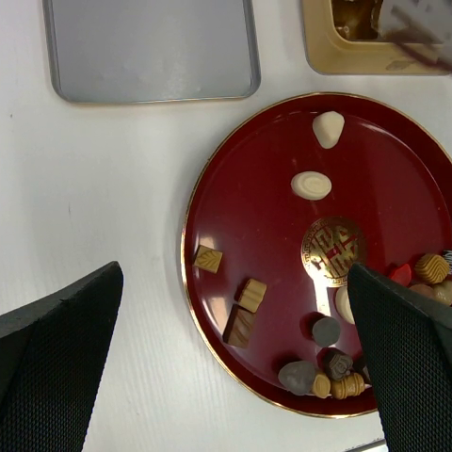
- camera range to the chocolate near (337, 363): 0.34 m
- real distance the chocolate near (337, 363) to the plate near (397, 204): 0.17 m
